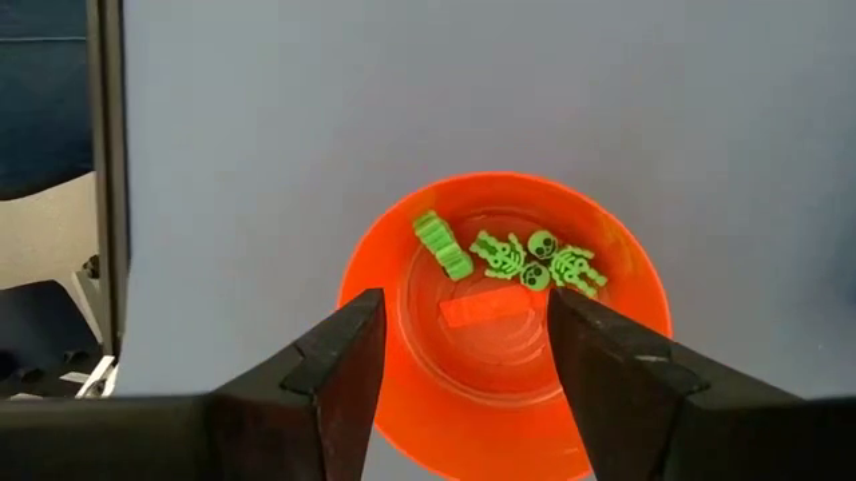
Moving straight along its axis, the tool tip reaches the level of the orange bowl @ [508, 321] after 74 millimetres.
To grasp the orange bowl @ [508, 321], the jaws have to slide right.
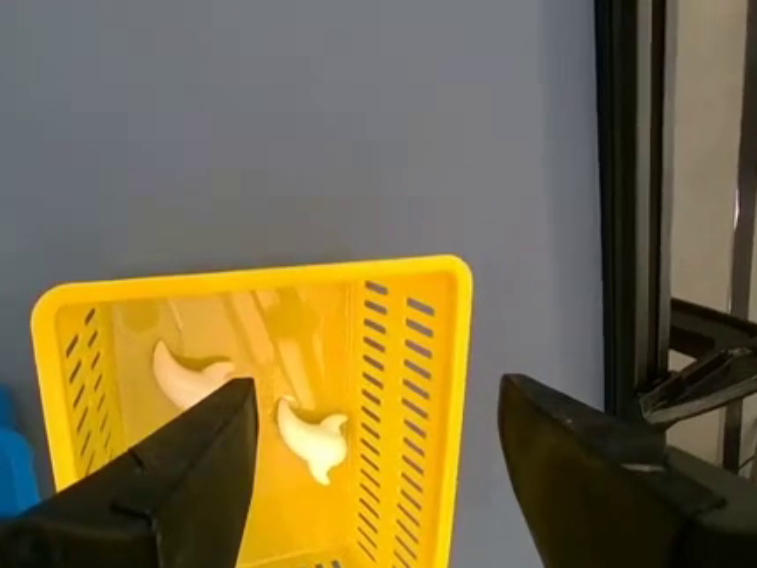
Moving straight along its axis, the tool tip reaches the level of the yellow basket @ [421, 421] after 66 millimetres.
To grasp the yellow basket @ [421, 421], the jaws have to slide right.
